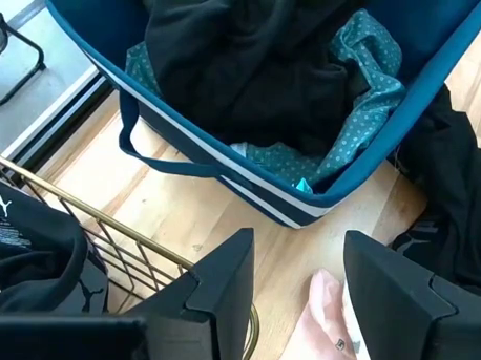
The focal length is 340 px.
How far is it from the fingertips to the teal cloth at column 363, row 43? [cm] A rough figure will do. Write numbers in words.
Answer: twenty-nine centimetres
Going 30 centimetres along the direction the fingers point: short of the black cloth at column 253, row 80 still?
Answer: nope
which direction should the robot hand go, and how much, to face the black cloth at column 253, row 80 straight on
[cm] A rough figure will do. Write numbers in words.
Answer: two centimetres to the left and five centimetres up
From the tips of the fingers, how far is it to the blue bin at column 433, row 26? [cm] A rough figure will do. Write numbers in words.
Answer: thirty-four centimetres
